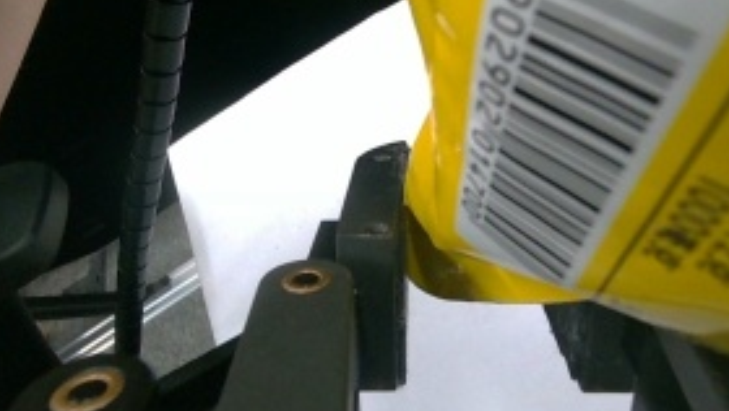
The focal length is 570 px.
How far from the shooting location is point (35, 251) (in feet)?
0.854

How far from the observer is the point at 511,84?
0.061 m

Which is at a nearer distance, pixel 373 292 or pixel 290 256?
pixel 373 292

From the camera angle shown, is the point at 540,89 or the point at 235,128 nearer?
the point at 540,89

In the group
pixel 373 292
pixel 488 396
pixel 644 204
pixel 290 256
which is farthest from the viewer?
pixel 290 256

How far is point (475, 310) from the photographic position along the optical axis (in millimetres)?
244

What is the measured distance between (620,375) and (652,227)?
0.108 ft

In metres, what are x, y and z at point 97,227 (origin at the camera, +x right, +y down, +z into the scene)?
(-0.573, 0.044, 1.299)

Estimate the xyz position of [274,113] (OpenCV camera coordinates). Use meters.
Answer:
(-0.061, -0.064, 0.394)

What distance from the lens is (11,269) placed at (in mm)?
257

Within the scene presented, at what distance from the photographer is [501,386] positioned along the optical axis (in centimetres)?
22.0

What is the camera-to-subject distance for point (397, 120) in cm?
33.5

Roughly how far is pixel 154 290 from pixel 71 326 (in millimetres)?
207

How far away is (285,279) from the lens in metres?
0.077

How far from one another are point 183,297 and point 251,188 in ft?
3.339

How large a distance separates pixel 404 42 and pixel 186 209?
17.9cm

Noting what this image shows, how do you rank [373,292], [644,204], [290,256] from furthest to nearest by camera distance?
1. [290,256]
2. [373,292]
3. [644,204]

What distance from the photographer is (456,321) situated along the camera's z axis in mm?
245

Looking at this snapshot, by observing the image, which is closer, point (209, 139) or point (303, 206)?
point (303, 206)

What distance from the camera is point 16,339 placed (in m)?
0.310

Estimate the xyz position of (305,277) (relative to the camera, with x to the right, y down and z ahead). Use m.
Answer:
(-0.008, 0.009, 0.078)

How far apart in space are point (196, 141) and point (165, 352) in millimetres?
937

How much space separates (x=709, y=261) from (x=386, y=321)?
0.147 ft
